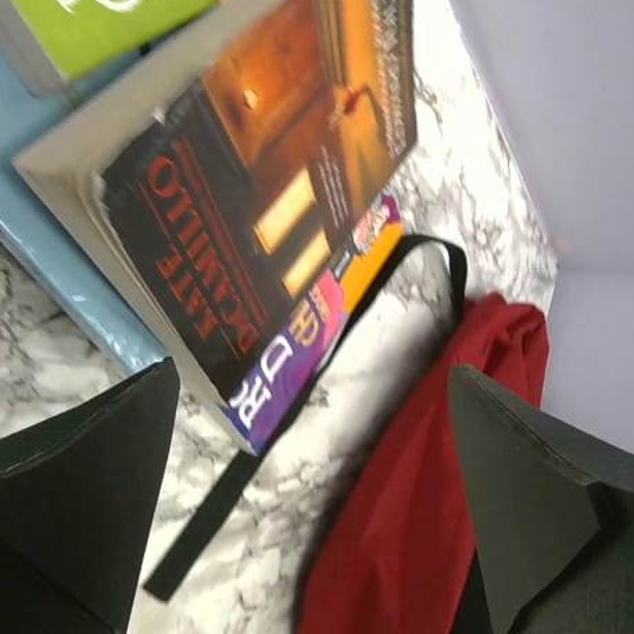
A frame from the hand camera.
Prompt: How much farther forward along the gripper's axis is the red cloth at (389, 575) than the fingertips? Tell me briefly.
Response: About 14 mm.

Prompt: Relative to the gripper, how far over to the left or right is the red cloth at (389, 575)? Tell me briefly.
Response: 42 mm right.

